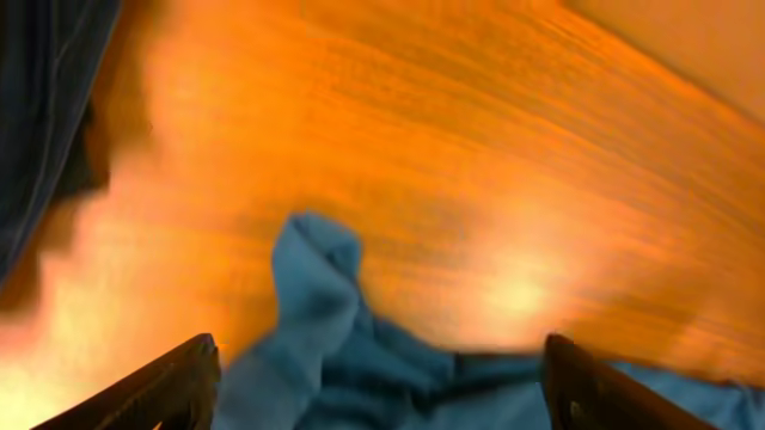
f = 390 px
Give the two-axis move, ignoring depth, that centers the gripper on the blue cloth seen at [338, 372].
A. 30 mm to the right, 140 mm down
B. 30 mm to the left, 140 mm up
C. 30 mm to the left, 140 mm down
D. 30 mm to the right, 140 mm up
C
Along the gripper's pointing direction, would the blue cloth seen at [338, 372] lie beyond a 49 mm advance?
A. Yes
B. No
A
